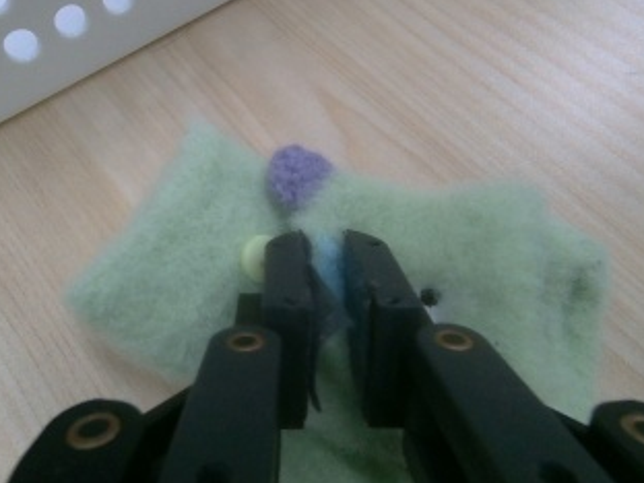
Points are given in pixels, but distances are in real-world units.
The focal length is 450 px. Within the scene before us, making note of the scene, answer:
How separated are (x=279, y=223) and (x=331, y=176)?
0.017 m

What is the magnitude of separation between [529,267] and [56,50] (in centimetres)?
13.5

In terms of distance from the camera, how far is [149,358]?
0.088 metres

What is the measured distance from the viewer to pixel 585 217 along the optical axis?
5.20 inches

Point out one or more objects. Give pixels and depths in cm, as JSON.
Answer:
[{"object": "small purple bump", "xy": [300, 174], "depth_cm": 10.5}]

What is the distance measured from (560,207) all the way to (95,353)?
0.131m

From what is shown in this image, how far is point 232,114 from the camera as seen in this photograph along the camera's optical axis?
0.137m

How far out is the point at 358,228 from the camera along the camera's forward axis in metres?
0.102

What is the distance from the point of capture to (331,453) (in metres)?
0.085

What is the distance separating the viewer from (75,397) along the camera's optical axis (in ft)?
0.337

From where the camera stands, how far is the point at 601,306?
0.360 feet

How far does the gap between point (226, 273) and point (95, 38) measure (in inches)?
3.44

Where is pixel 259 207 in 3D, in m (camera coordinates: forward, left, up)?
(0.105, 0.015, 0.008)

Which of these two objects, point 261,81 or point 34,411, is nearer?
point 34,411

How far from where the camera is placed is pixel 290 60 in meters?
0.147

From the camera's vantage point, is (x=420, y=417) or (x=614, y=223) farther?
(x=614, y=223)

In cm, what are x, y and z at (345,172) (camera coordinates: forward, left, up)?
(12.1, -0.6, 1.8)
